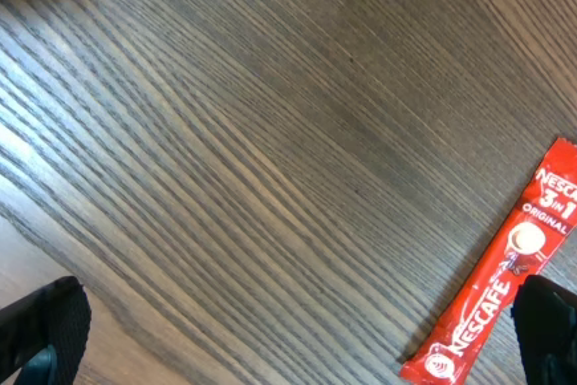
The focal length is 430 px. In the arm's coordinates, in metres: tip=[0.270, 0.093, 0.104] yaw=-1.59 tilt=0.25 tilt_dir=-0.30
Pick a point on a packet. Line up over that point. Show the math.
Packet: pixel (575, 177)
Going straight down, the gripper lands at: (286, 162)
Error right in the image ≈ 0.145 m
Error up in the image ≈ -0.006 m
Image right, in the arm's axes = (cos(yaw), sin(yaw)) = (cos(-1.59), sin(-1.59)) = (-0.019, -1.000)
Image up, in the arm's axes = (-sin(yaw), cos(yaw)) = (1.000, -0.019)
Move = error right · image right + error up · image up = 0.145 · (-0.019, -1.000) + (-0.006) · (1.000, -0.019) = (-0.009, -0.145) m
Goal = tip + move = (0.270, 0.093) + (-0.009, -0.145) = (0.261, -0.052) m
Length of the move = √((-0.009)² + (-0.145)²) = 0.145 m
Lined up before the move (within 0.02 m)? 0.145 ≥ 0.02, so no
